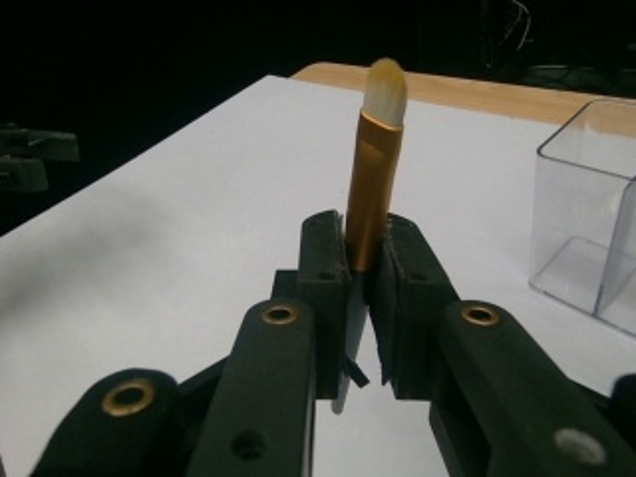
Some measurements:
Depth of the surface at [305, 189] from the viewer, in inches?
16.6 inches
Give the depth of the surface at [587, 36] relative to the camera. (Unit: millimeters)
1547 millimeters
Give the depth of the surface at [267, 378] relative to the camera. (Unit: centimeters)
5.9 centimeters
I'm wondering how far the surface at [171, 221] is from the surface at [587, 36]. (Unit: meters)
1.731 meters
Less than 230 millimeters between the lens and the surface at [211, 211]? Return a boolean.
false
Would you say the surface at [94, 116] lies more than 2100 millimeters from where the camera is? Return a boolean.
false
